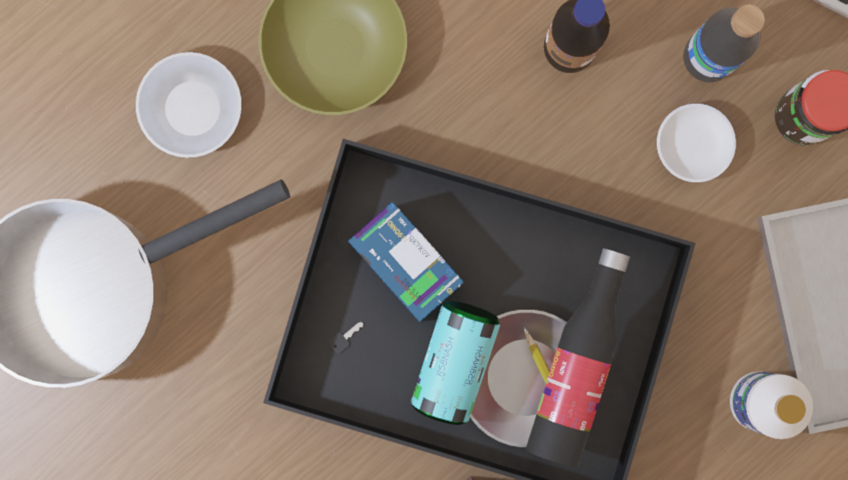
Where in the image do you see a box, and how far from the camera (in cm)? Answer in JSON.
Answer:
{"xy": [406, 261], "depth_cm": 177.9}

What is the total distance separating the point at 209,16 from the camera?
1869 millimetres

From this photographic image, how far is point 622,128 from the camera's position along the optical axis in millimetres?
1863

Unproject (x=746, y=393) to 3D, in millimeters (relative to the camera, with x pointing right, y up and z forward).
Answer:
(347, -165, 1765)

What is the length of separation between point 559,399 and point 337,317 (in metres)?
0.278

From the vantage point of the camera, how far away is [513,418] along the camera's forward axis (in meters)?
1.838

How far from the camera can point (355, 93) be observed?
1851 millimetres

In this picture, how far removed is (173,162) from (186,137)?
0.106 feet

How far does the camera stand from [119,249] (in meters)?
1.853

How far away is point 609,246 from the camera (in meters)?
1.853

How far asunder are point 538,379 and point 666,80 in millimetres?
369

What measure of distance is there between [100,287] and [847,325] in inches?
33.18

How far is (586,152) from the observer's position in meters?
1.861

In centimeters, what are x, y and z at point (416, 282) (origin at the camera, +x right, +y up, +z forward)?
(-0.8, -4.6, 177.8)

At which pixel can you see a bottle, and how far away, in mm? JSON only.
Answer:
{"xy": [723, 43], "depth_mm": 1699}

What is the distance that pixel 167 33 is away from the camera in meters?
1.869
